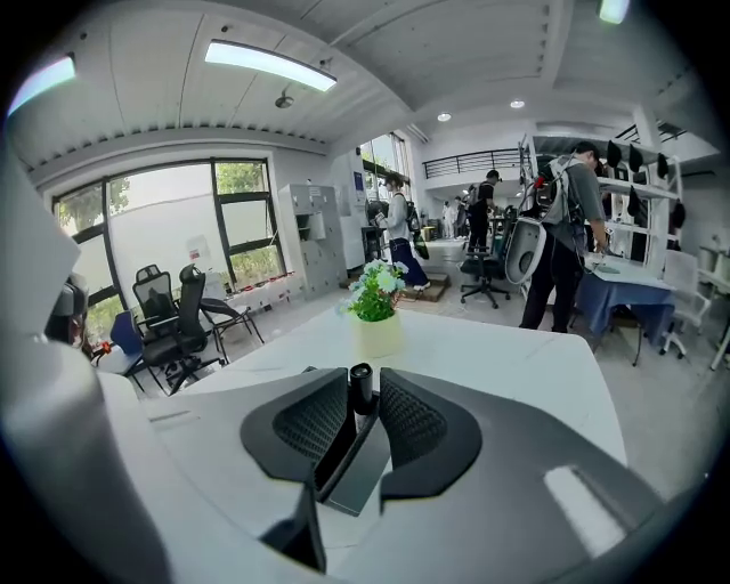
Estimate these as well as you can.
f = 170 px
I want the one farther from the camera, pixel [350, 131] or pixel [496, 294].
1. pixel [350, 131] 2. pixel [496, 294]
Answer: 1. pixel [350, 131]
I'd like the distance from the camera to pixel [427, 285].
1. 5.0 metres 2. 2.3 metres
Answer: 2. 2.3 metres
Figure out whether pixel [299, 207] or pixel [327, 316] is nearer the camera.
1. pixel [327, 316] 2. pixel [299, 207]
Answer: 1. pixel [327, 316]
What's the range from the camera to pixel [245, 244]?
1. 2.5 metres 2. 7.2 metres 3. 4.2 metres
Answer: 1. 2.5 metres
